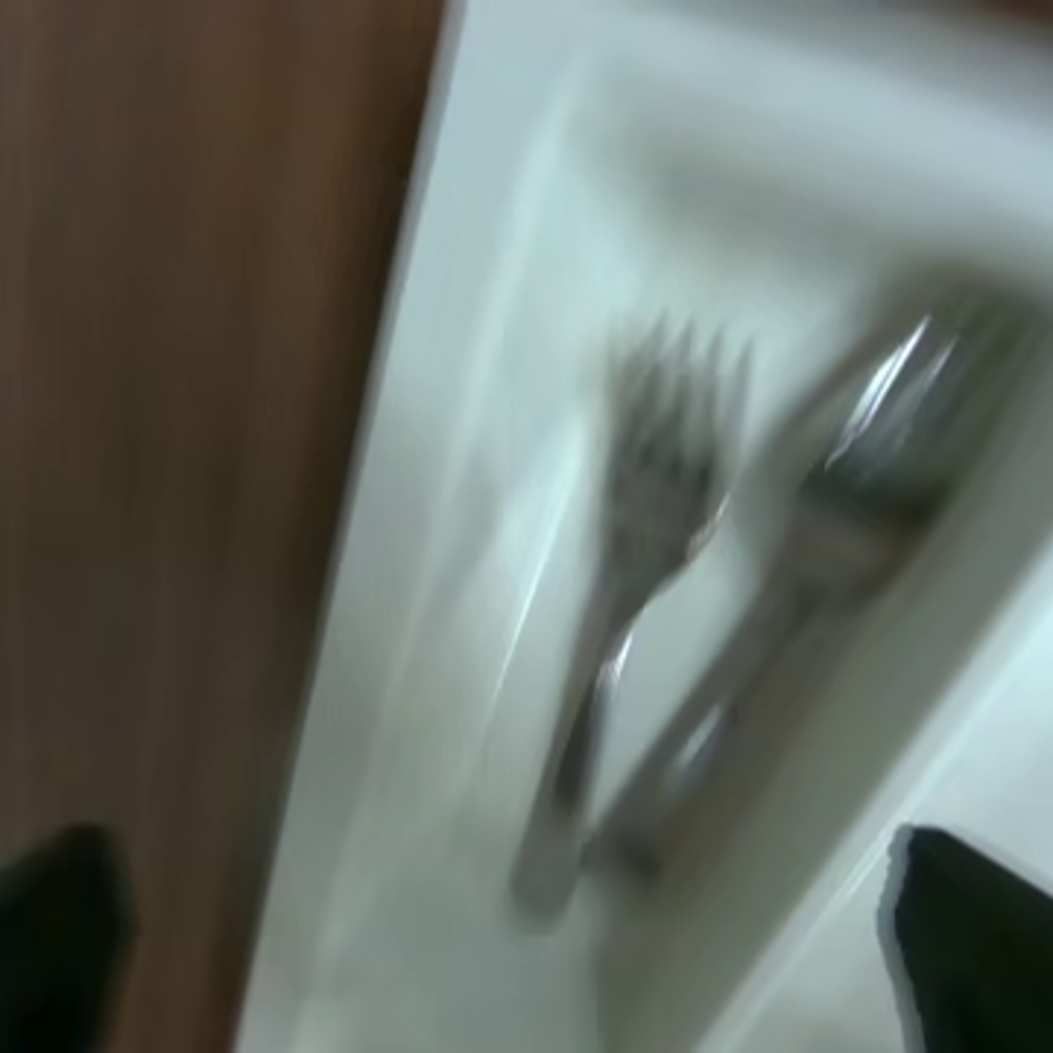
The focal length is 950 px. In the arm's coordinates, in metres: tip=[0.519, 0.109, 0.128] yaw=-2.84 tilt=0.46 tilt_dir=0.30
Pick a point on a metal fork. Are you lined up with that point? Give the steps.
Metal fork: at (674, 393)
Where the gripper would land: (769, 460)
Error right in the picture ≈ -0.021 m
Error up in the picture ≈ 0.013 m
Picture right, in the arm's axes = (cos(yaw), sin(yaw)) = (cos(-2.84), sin(-2.84)) = (-0.955, -0.297)
Picture up, in the arm's axes = (-sin(yaw), cos(yaw)) = (0.297, -0.955)
Move = error right × picture right + error up × picture up = -0.021 × (-0.955, -0.297) + 0.013 × (0.297, -0.955) = (0.024, -0.006) m
Goal = tip + move = (0.519, 0.109) + (0.024, -0.006) = (0.543, 0.103) m
Distance to move = √(0.024² + (-0.006)²) = 0.025 m
Lined up (within 0.02 m)? 0.025 ≥ 0.02, so no
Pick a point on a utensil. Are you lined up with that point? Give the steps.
Utensil: at (928, 378)
Where the gripper would land: (769, 460)
Error right in the picture ≈ 0.028 m
Error up in the picture ≈ 0.022 m
Picture right, in the arm's axes = (cos(yaw), sin(yaw)) = (cos(-2.84), sin(-2.84)) = (-0.955, -0.297)
Picture up, in the arm's axes = (-sin(yaw), cos(yaw)) = (0.297, -0.955)
Move = error right × picture right + error up × picture up = 0.028 × (-0.955, -0.297) + 0.022 × (0.297, -0.955) = (-0.020, -0.029) m
Goal = tip + move = (0.519, 0.109) + (-0.020, -0.029) = (0.499, 0.080) m
Distance to move = √((-0.020)² + (-0.029)²) = 0.035 m
Lined up (within 0.02 m)? 0.035 ≥ 0.02, so no
